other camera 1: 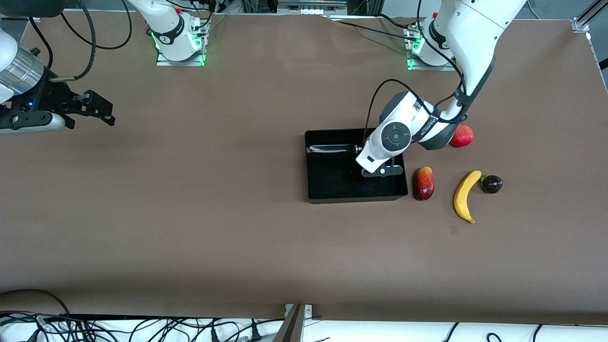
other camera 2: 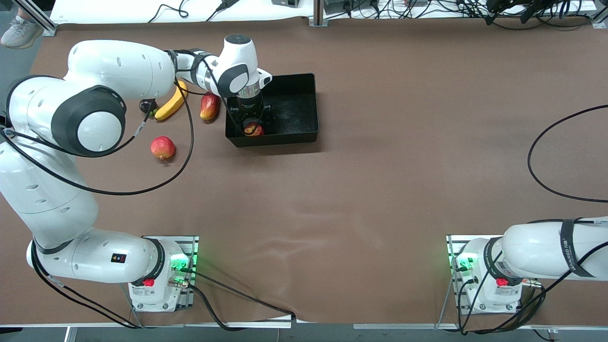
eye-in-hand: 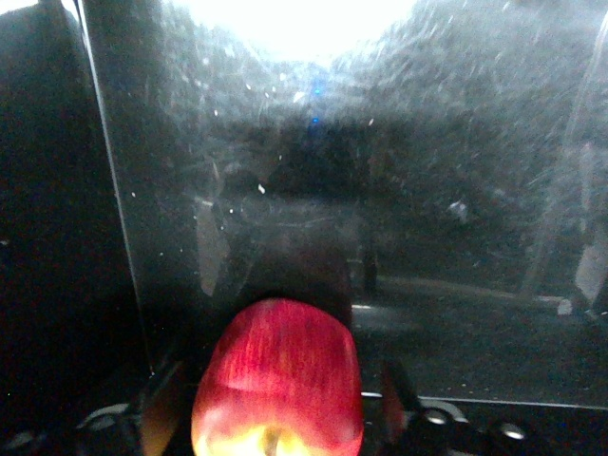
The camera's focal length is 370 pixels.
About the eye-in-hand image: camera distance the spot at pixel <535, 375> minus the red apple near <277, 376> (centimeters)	5.6
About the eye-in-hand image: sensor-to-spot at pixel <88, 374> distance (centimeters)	15.7
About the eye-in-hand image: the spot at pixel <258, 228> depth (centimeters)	16.8
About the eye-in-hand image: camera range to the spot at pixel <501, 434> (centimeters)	9.6
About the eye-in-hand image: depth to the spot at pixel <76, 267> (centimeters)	14.5
